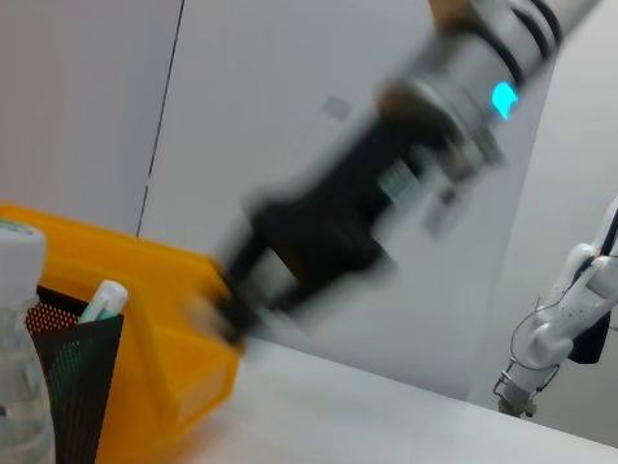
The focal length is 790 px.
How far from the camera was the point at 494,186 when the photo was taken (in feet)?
2.696

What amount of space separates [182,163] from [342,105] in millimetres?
193

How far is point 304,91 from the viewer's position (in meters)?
0.859

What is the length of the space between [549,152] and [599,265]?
697 mm

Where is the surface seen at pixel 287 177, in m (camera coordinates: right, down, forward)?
(-0.024, -0.060, 0.871)

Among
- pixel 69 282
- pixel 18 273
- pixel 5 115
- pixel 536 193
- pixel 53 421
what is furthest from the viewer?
pixel 536 193

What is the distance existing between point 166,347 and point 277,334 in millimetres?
319

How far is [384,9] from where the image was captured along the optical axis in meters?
0.833

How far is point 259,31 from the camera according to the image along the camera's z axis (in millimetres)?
865

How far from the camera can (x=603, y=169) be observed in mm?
2458

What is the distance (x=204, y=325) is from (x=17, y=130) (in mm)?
237

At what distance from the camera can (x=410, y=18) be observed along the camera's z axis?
0.828 m

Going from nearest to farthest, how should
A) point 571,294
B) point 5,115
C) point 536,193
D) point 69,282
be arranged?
1. point 69,282
2. point 5,115
3. point 571,294
4. point 536,193

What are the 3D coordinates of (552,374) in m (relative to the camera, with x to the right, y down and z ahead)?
(0.618, 0.365, 2.041)

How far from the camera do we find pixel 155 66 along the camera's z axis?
856 mm

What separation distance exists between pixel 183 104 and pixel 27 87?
25.4 centimetres

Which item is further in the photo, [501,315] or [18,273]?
[501,315]

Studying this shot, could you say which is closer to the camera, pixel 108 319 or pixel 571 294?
pixel 108 319

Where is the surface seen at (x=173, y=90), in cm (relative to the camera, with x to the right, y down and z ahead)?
(-15.3, -16.0, 89.1)

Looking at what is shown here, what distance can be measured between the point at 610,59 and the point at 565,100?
0.569 ft

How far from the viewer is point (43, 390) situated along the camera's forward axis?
21.8 cm

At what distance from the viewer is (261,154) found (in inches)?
34.44

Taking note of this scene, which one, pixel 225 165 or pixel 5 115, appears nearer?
pixel 5 115
